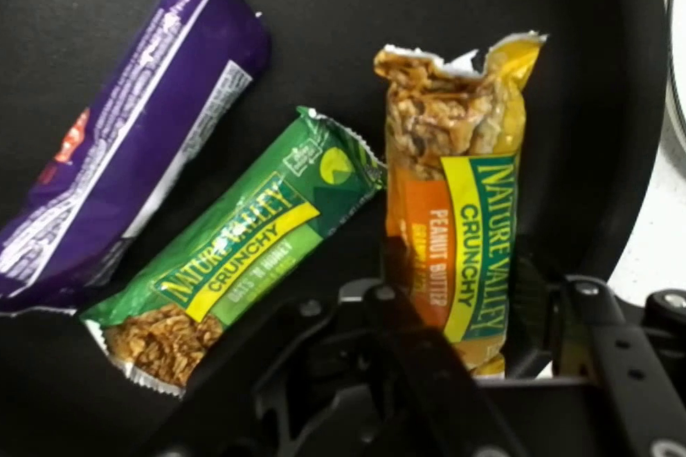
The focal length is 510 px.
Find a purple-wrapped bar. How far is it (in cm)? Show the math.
Location: (196, 58)
Edge pixels: (73, 126), (167, 193)
Size in pixels = sqrt((167 - 73)^2 + (193 - 126)^2) = 115 px
Physical size ≈ 3.9 cm
Depth = focal length * physical size / size in pixels = 510 * 3.9 / 115 = 17.3 cm
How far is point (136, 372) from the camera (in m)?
0.201
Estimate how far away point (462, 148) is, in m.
0.139
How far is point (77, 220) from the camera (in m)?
0.165
